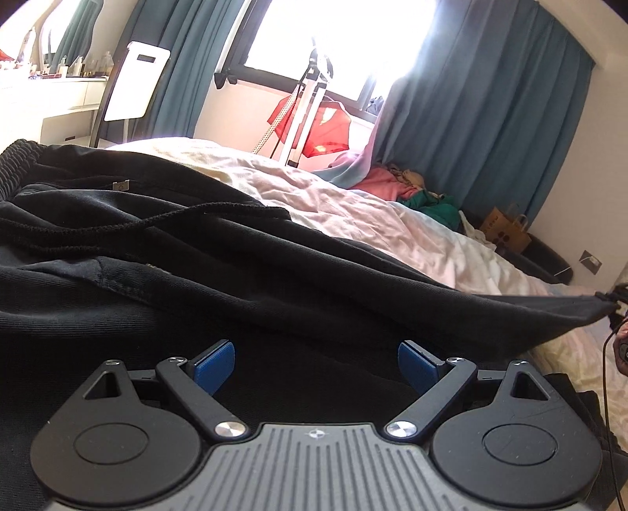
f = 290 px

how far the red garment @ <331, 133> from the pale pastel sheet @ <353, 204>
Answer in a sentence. Measured in 3D, the distance from the red garment @ <331, 133> to the pale pastel sheet @ <353, 204> is 0.87 m.
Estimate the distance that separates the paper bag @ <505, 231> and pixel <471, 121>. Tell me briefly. From the paper bag @ <505, 231> to pixel <471, 121> it is 0.71 m.
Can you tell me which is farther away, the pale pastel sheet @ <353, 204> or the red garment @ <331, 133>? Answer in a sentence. Between the pale pastel sheet @ <353, 204> and the red garment @ <331, 133>, the object deeper in the scene is the red garment.
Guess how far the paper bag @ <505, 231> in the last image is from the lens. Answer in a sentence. The camera sees the paper bag @ <505, 231> in the last image at a depth of 1.55 m.
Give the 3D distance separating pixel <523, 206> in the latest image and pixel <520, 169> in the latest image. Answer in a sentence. The distance from pixel <523, 206> in the latest image to pixel <520, 169> in the latest image is 0.29 m.
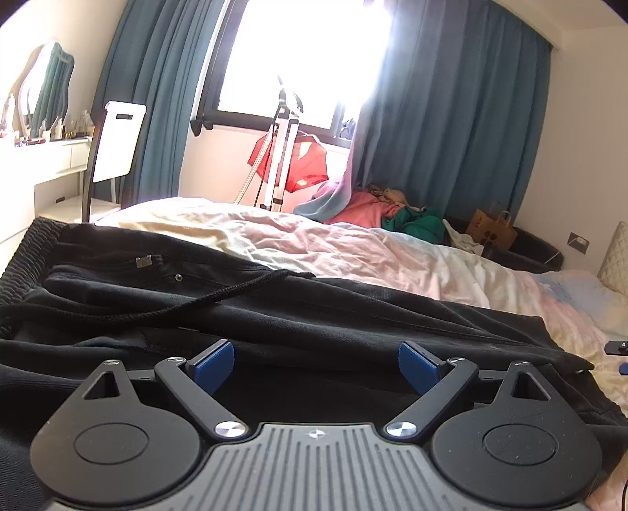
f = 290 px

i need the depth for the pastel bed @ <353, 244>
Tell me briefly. The depth of the pastel bed @ <353, 244> is 0.65 m.
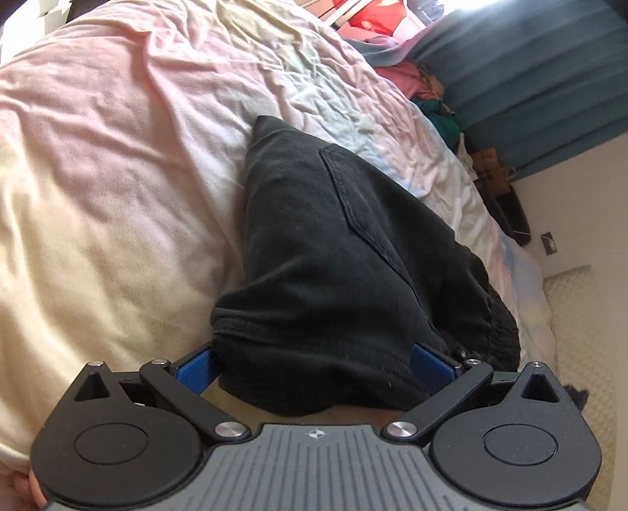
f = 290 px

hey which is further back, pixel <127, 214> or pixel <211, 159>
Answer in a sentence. Of pixel <127, 214> and pixel <211, 159>, the more distant from the viewpoint is pixel <211, 159>.
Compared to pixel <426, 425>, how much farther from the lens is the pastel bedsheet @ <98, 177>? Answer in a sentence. The extra depth of the pastel bedsheet @ <98, 177> over pixel <426, 425> is 0.09 m.
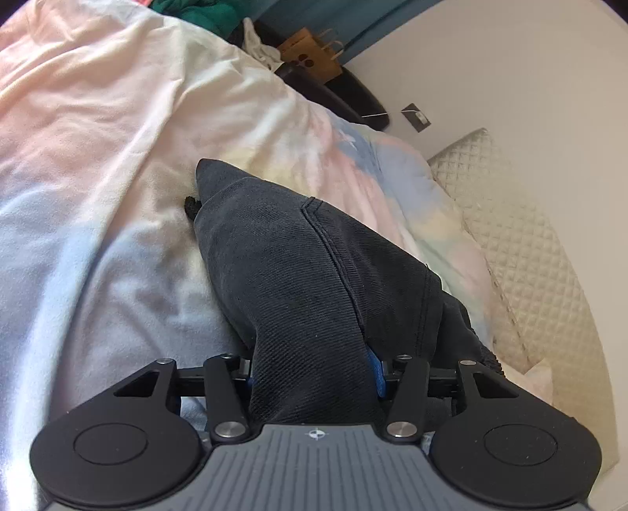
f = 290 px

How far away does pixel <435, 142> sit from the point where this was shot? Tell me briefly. In camera coordinates, pixel <435, 142> has a depth of 1.20 m.
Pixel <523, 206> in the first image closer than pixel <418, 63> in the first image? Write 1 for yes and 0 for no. 0
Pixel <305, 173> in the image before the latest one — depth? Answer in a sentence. The image puts pixel <305, 173> in the image before the latest one at a depth of 0.19 m.
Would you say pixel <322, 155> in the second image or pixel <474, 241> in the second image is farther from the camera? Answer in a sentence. Comparing pixel <322, 155> in the second image with pixel <474, 241> in the second image, the object at greater depth is pixel <474, 241> in the second image.
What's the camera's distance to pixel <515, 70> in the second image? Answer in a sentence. Relative to the camera, pixel <515, 70> in the second image sits at a depth of 1.36 m.
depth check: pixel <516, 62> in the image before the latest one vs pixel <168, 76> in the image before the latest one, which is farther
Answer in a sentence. Measured from the camera, the farther of pixel <516, 62> in the image before the latest one and pixel <168, 76> in the image before the latest one is pixel <516, 62> in the image before the latest one.
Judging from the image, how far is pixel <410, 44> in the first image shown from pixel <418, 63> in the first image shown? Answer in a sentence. As the crow flies, pixel <410, 44> in the first image shown to pixel <418, 63> in the first image shown is 0.12 m.
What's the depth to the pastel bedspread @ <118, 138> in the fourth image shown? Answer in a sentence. The z-distance from the camera to the pastel bedspread @ <118, 138> in the fourth image shown is 0.19 m.
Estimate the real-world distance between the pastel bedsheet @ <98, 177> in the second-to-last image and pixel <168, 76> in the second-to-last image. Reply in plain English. Straight-line distance, the pastel bedsheet @ <98, 177> in the second-to-last image to pixel <168, 76> in the second-to-last image: 0.13 m.
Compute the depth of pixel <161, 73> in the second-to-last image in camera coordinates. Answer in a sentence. Pixel <161, 73> in the second-to-last image has a depth from the camera of 0.20 m.
